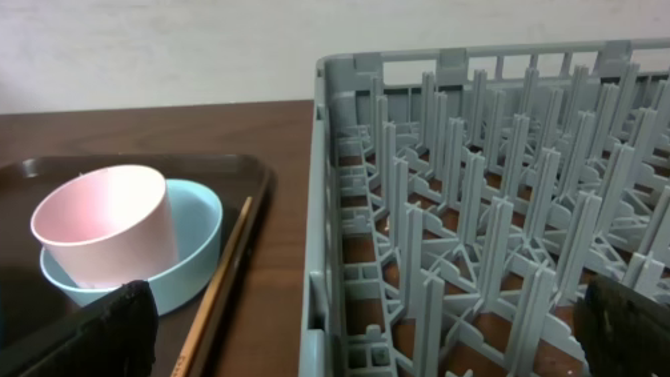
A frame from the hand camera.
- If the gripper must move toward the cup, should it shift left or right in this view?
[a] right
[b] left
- [b]
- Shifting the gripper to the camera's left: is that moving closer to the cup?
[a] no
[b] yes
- [b]
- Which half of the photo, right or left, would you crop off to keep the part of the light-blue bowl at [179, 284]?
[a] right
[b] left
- [a]
